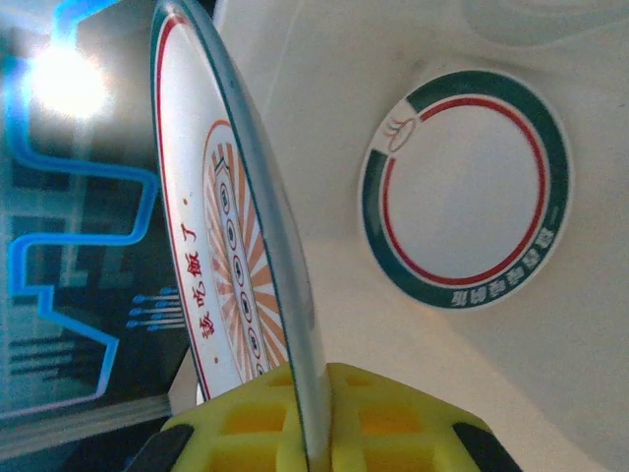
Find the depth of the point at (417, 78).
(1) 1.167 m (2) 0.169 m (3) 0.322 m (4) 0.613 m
3

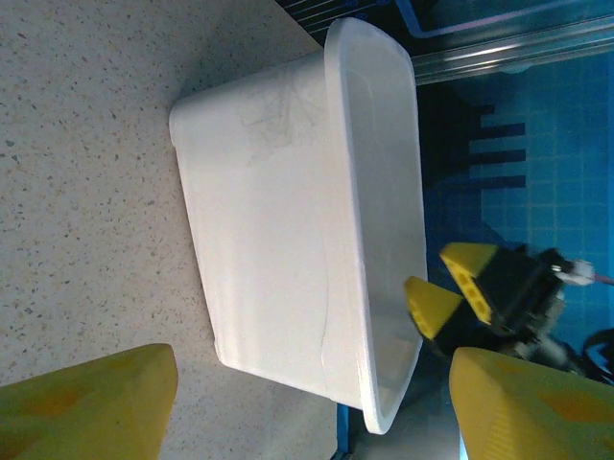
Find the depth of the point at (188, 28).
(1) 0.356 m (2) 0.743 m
1

